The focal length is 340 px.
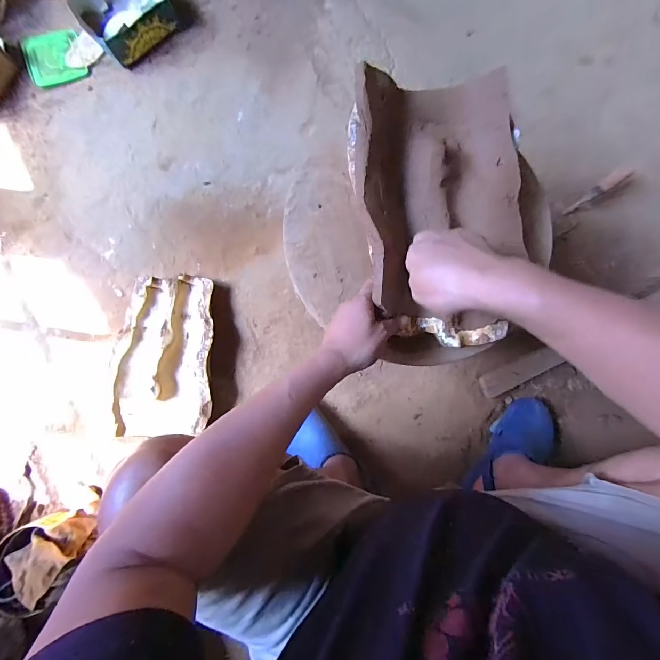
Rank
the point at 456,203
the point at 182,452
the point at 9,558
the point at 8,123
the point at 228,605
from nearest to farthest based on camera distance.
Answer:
the point at 182,452 < the point at 228,605 < the point at 456,203 < the point at 9,558 < the point at 8,123

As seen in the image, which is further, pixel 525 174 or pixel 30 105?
pixel 30 105

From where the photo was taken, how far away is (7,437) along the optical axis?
0.73 meters

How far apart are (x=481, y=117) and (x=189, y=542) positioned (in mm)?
591

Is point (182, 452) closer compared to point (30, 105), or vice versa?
point (182, 452)

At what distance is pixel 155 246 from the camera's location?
0.78 metres

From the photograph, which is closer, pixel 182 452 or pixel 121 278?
pixel 182 452

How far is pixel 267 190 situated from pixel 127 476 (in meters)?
0.67

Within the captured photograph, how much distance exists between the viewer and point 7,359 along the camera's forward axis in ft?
2.52

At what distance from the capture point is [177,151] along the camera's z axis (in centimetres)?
79.8

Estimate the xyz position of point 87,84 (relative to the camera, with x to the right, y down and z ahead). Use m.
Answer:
(-0.579, -0.587, 0.802)

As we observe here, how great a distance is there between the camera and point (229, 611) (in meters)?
0.33

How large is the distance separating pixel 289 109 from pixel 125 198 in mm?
445

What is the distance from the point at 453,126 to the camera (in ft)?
1.53

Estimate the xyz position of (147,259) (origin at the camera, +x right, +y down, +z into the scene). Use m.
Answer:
(-0.424, -0.163, 0.779)

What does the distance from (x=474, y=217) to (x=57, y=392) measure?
35.76 inches

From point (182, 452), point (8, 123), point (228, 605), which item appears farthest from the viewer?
point (8, 123)

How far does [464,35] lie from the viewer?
83.9 cm

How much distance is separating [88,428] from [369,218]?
0.75 metres

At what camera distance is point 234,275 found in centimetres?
77.2

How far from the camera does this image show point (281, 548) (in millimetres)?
355

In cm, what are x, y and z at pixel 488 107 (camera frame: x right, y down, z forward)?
(21.4, -30.0, 45.3)

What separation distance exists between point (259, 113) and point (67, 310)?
0.64 m
